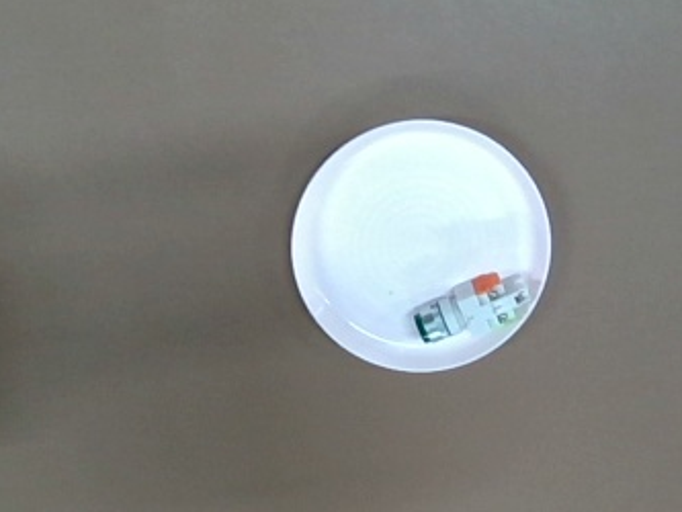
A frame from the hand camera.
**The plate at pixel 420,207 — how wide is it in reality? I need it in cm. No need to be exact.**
Roughly 19 centimeters

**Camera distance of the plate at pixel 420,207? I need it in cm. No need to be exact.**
Roughly 57 centimeters

